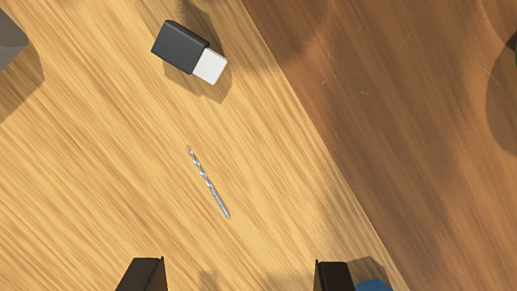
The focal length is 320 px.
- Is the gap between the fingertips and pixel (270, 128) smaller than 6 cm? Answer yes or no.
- No
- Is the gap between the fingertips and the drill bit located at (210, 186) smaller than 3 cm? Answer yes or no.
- No
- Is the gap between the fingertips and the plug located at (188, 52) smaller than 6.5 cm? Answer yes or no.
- No
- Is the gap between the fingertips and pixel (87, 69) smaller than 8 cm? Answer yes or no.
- No
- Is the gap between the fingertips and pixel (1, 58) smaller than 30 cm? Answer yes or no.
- Yes
